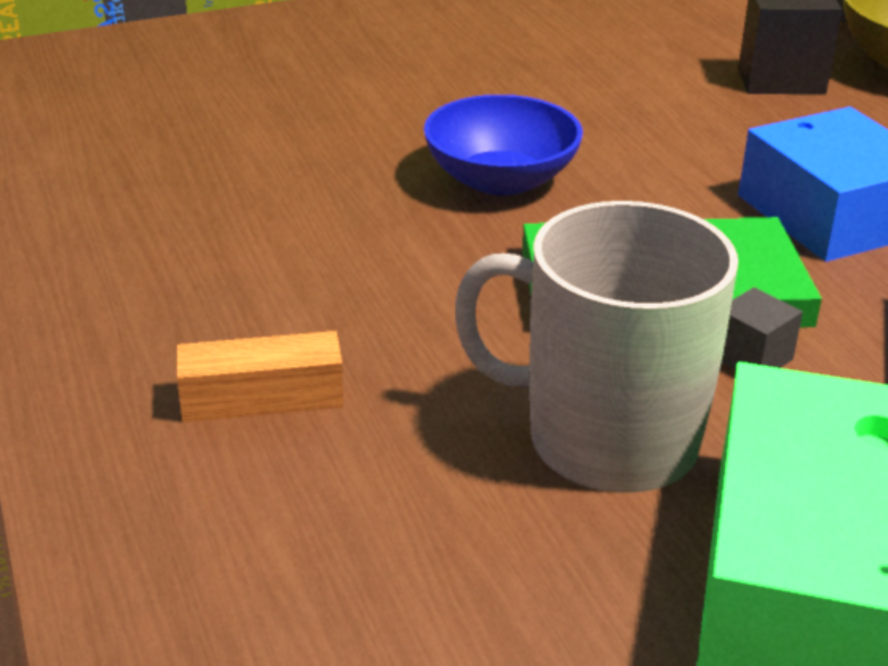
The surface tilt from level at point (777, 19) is 90 deg.
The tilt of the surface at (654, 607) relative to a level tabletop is 0 deg.
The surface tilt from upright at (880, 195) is 0 deg.
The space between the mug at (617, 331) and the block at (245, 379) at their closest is 6 cm.
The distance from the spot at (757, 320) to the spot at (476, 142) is 26 cm.
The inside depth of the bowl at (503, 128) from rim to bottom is 3 cm.
